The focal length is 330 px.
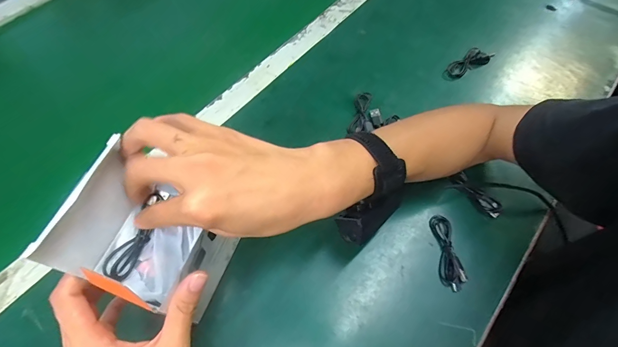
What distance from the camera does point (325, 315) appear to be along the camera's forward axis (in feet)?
1.126

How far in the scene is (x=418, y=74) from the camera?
49.6cm

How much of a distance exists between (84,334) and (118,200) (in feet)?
0.314

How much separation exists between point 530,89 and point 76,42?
2.900 feet

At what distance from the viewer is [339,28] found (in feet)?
1.822

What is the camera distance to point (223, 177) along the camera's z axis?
22.1 cm

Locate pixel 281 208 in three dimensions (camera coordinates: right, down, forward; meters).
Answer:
(-0.020, 0.025, 0.240)

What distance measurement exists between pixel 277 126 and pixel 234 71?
2.225ft

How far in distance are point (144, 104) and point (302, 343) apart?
2.572ft

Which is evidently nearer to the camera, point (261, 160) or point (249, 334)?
point (261, 160)

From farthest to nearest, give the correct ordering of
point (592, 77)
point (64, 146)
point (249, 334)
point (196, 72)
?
1. point (196, 72)
2. point (64, 146)
3. point (592, 77)
4. point (249, 334)

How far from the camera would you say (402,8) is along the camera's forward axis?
554mm

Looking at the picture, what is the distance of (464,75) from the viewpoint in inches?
19.59

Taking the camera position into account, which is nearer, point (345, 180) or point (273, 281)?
point (345, 180)

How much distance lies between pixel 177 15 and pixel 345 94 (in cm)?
62.4

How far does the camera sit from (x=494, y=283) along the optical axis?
13.95 inches

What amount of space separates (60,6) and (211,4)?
352 millimetres

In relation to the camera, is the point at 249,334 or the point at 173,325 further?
the point at 249,334

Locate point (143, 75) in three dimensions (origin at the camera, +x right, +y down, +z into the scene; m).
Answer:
(-0.429, -0.255, 0.864)

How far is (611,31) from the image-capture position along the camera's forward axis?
53.5 cm

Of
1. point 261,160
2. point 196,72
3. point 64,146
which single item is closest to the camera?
point 261,160

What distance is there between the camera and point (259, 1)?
39.64 inches

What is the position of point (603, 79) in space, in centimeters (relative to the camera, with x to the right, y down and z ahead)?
(43.0, -13.7, 48.6)
